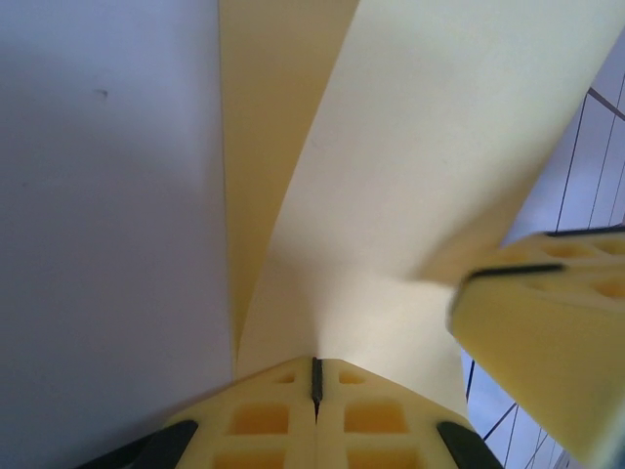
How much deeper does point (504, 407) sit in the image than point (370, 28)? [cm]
15.3 cm
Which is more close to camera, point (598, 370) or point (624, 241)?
Point (598, 370)
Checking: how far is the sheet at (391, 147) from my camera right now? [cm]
9.0 cm
